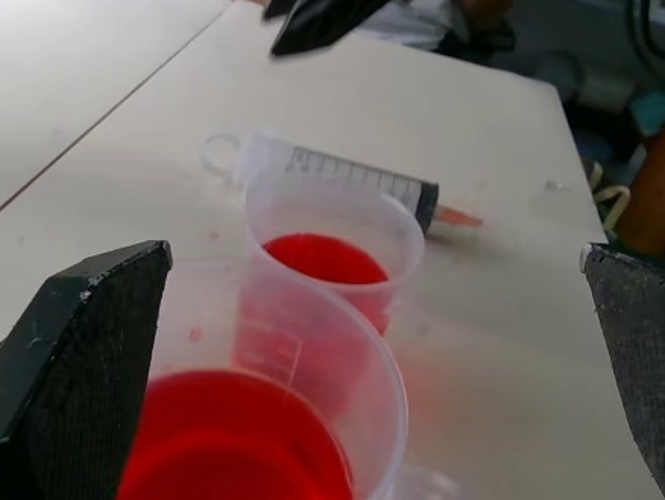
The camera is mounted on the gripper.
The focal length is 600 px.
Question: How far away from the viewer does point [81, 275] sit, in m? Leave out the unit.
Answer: 0.076

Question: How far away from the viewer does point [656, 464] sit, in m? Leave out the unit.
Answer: 0.082

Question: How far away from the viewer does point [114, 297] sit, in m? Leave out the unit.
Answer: 0.078

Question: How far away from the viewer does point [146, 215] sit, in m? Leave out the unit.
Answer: 0.354

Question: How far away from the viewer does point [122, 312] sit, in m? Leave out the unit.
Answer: 0.081

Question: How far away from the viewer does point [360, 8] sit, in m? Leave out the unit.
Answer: 0.289

